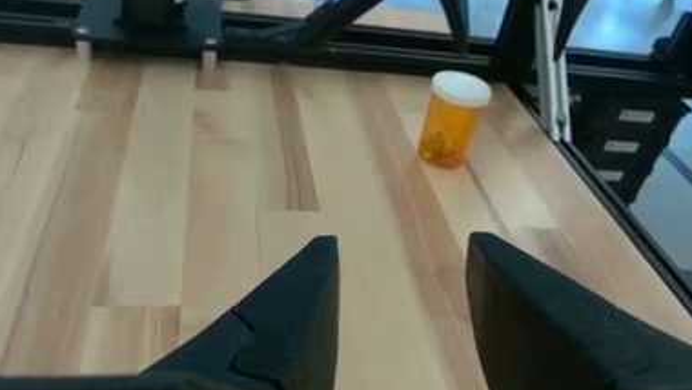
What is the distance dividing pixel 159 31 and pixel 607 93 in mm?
478

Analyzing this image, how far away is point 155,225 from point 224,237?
4.3 cm

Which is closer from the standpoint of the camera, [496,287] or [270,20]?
[496,287]

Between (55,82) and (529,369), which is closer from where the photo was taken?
(529,369)

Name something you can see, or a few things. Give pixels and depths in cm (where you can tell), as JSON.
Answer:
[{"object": "orange bottle", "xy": [452, 119], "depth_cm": 44.3}, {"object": "black rail", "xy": [308, 15]}]

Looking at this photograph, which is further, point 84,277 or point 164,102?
point 164,102

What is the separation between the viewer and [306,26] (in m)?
0.554

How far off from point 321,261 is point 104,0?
54.2 centimetres

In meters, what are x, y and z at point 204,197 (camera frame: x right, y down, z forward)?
(-0.093, 0.001, 0.389)

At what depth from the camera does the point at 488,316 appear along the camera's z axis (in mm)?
94

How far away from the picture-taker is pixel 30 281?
31.0 cm

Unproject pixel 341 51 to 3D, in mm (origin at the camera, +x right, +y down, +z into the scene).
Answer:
(-5, -140, 570)

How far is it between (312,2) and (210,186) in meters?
0.370

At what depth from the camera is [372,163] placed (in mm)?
458

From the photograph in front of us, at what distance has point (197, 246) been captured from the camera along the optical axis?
0.353 metres

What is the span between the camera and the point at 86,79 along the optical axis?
1.562 feet

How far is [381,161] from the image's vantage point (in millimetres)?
463

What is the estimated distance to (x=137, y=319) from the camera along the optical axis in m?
0.304
